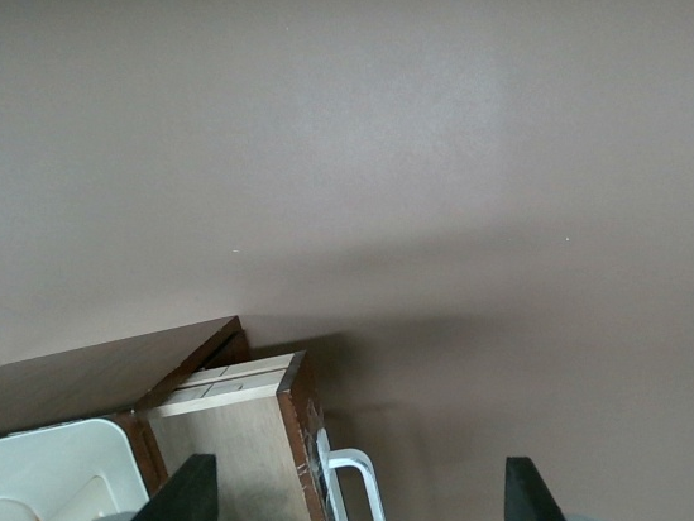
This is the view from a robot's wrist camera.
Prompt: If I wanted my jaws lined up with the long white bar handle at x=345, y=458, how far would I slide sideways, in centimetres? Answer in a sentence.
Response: Lining my fingers up with the long white bar handle at x=345, y=458 takes a sideways move of 2.3 centimetres to the left.

